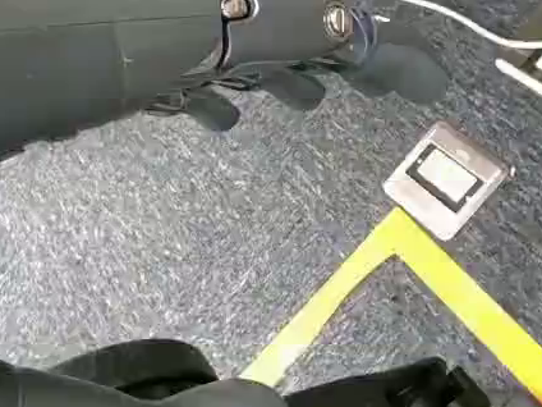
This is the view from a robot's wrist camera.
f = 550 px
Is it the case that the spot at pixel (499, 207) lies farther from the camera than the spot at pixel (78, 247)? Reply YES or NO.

NO.

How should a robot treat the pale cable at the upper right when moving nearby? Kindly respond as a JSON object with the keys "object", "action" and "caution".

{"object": "pale cable", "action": "move around it without touching it", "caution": "avoid snagging, pulling or pinching it"}

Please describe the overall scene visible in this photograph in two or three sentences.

The photograph looks down on a speckled grey carpet marked with bright yellow strips that meet at a corner. A square metallic plate with a framed panel lies near that corner, and a pale cable is visible at the upper right. Dark grey equipment extends across the top, while black parts that may belong to the gripper appear along the bottom edge.

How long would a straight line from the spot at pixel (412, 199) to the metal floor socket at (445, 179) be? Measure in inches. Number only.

1.7

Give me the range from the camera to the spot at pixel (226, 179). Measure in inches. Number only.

30.2

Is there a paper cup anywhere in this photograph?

No, there is none.

